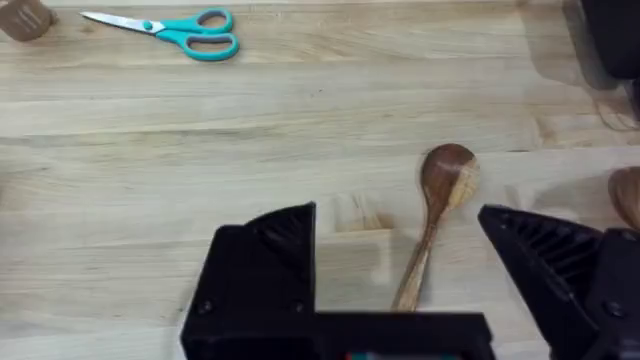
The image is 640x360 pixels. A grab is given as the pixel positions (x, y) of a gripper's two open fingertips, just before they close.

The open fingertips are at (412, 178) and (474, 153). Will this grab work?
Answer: Yes

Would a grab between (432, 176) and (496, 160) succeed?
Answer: No

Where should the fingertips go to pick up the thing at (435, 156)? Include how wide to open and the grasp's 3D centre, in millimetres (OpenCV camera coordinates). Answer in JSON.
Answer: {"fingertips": [[416, 187], [480, 166]], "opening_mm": 90, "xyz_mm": [164, -8, 452]}

